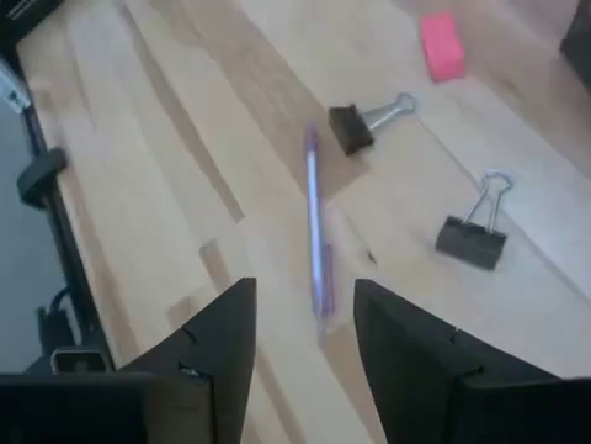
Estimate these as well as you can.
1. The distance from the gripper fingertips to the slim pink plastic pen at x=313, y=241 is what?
The fingertips are 5.8 inches from the slim pink plastic pen at x=313, y=241.
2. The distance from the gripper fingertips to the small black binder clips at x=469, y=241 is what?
The fingertips are 5.7 inches from the small black binder clips at x=469, y=241.
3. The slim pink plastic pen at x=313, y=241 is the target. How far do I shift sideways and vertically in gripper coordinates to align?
The alignment correction needed for the slim pink plastic pen at x=313, y=241 in gripper coordinates is 0.7 inches right and 1.8 inches down.
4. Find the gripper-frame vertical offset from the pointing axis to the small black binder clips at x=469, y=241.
The gripper's vertical error to the small black binder clips at x=469, y=241, expressed in its own frame, is 1.1 inches down.
